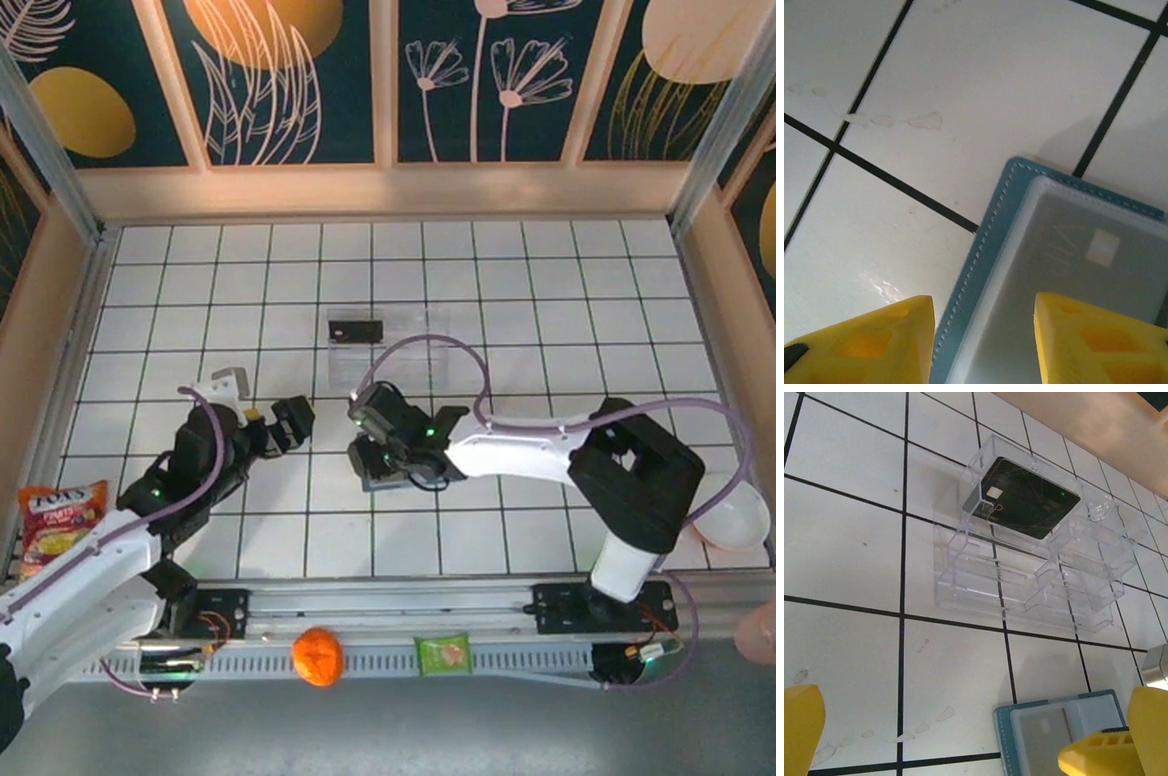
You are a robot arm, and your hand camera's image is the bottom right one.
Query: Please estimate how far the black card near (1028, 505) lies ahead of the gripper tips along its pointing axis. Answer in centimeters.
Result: 19.7 centimeters.
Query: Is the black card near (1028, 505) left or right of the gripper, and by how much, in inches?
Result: 1.8 inches right.
